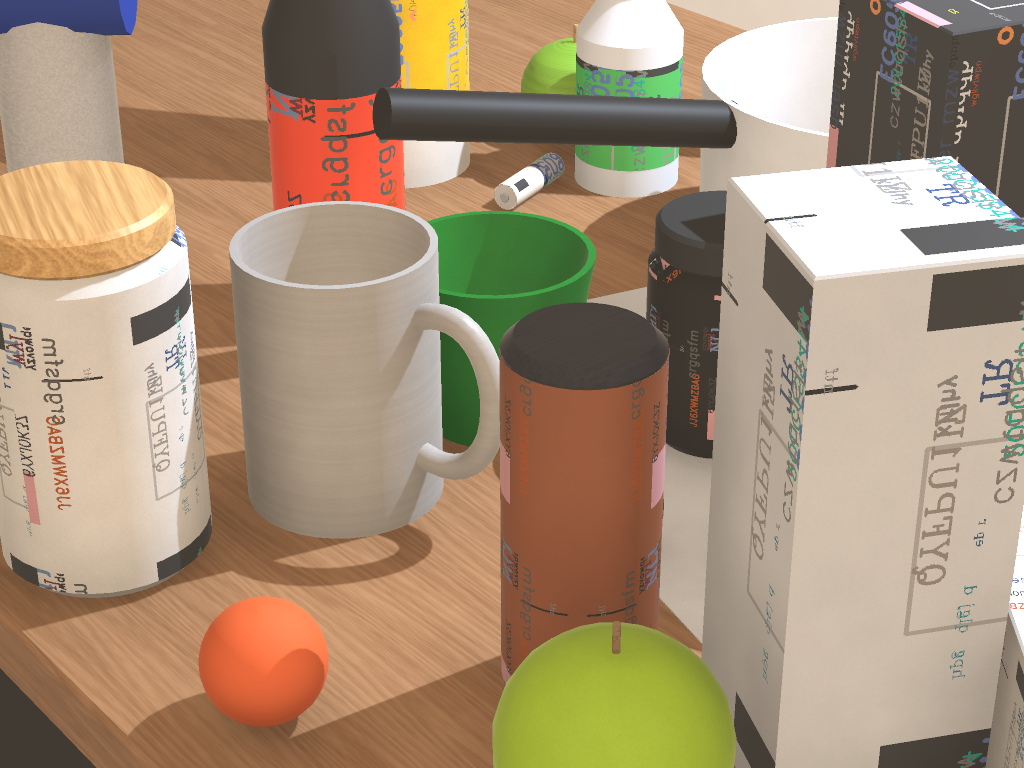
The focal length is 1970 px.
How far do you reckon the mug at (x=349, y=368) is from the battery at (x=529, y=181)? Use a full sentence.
Taking depth into account, the mug at (x=349, y=368) and the battery at (x=529, y=181) are 33.2 cm apart.

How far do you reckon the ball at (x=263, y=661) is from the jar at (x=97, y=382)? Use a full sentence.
Taking depth into account, the ball at (x=263, y=661) and the jar at (x=97, y=382) are 11.7 cm apart.

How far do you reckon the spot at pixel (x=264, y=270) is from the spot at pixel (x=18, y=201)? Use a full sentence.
Taking depth into account, the spot at pixel (x=264, y=270) and the spot at pixel (x=18, y=201) are 11.6 cm apart.

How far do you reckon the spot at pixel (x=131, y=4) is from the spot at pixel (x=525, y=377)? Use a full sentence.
Taking depth into account, the spot at pixel (x=131, y=4) and the spot at pixel (x=525, y=377) are 27.7 cm apart.

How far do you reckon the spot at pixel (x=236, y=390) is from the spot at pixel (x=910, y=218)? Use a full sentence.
Taking depth into account, the spot at pixel (x=236, y=390) and the spot at pixel (x=910, y=218) are 38.8 cm apart.

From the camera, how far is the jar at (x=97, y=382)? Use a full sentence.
The jar at (x=97, y=382) lies at roughly 67.5 cm from the camera.

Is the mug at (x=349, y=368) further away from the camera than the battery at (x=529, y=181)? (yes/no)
No.

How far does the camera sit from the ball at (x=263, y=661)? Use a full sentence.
From where the picture was taken, the ball at (x=263, y=661) is about 63.3 cm away.

